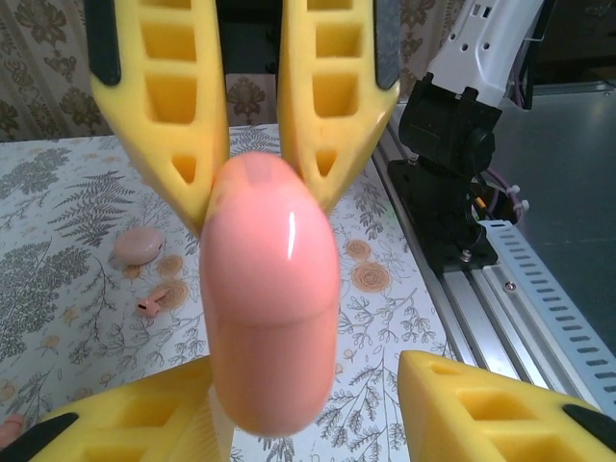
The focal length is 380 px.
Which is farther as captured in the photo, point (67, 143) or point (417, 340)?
point (67, 143)

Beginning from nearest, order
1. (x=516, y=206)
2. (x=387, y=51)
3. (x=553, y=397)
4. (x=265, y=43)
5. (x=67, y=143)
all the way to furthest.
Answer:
(x=553, y=397) < (x=387, y=51) < (x=265, y=43) < (x=516, y=206) < (x=67, y=143)

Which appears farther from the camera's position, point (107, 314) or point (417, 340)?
point (107, 314)

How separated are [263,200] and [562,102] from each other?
0.807 metres

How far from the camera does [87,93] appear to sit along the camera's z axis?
62.6 centimetres

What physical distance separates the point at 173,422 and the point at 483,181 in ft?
1.613

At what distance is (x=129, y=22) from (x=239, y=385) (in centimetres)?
7.5

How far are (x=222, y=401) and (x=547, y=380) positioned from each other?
319 millimetres

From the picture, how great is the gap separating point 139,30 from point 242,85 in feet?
1.998

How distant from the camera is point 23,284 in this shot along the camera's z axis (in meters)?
0.382

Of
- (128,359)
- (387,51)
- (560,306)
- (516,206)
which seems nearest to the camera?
(387,51)

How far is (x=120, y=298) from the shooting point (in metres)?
0.366

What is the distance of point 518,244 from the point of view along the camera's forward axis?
41.3cm

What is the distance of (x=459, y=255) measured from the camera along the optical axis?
390 millimetres

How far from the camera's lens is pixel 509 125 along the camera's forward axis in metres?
0.618

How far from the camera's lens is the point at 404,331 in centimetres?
33.5

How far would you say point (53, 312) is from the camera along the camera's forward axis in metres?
0.356

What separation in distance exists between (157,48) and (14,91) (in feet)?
2.384

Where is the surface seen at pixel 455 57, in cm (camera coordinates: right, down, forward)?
(13.0, -15.7, 33.4)

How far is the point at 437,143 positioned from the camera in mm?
358

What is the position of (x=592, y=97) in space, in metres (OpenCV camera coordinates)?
(0.524, -0.250, 0.692)

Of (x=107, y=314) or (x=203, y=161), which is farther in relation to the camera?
(x=107, y=314)

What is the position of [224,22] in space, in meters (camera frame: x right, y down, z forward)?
(-0.028, -0.068, 0.122)
